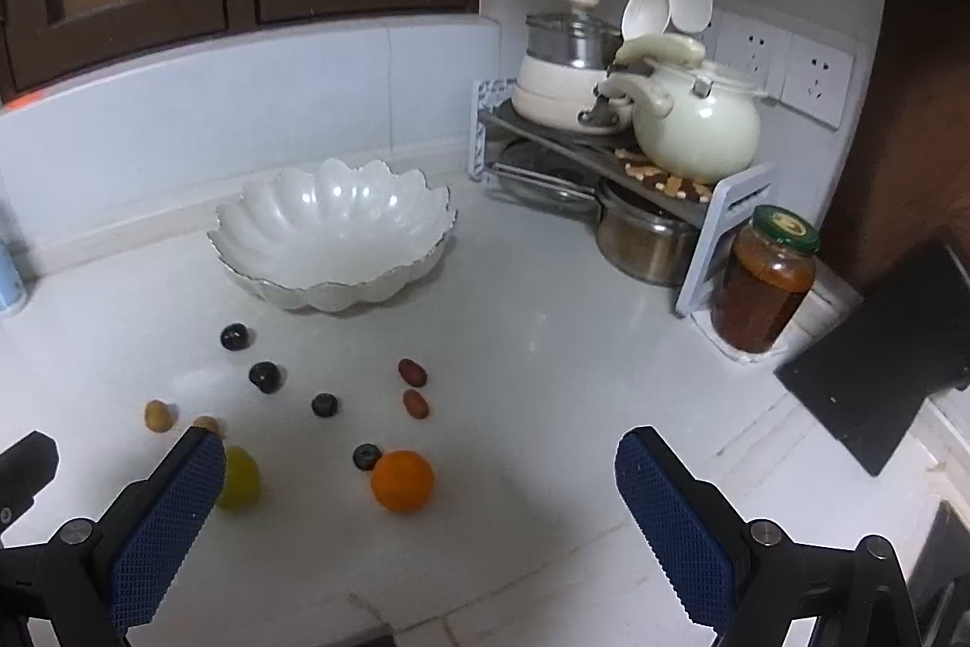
**To push the orange @ (403, 480) closer to the apple, which way in the camera image should the gripper shove it, right or left?**
Left

**Is it false that the apple sits left of the photo's centre?**
No

